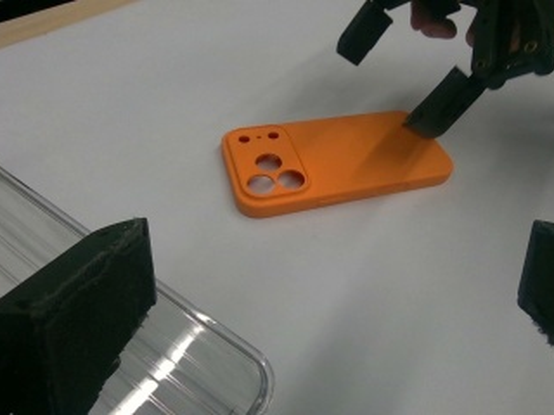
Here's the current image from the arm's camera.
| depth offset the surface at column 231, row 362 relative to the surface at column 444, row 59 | -207 millimeters |
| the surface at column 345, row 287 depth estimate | 202 millimeters |
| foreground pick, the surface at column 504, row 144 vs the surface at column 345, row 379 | the surface at column 345, row 379 |
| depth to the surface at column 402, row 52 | 385 millimeters |
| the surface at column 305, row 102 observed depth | 315 millimeters |
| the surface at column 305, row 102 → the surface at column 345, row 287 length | 173 millimeters |
